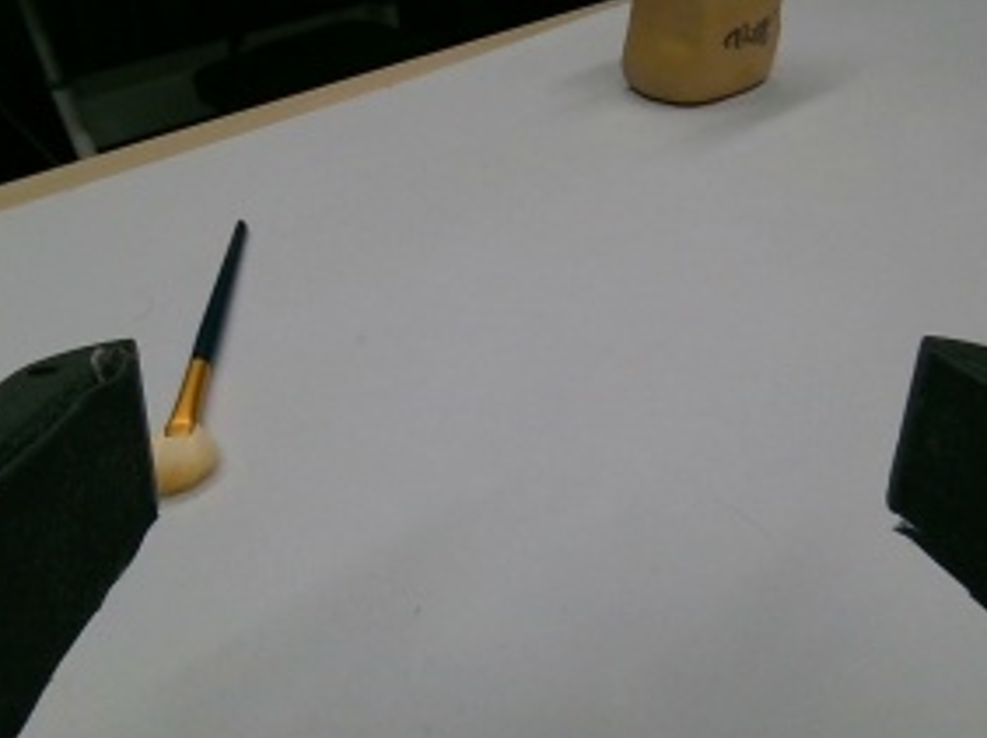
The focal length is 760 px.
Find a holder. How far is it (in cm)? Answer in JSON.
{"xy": [705, 26], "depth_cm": 38.2}
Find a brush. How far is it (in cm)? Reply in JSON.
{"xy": [204, 362], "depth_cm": 25.3}
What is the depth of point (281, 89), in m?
1.185
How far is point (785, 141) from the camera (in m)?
0.366
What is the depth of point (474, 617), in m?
0.174
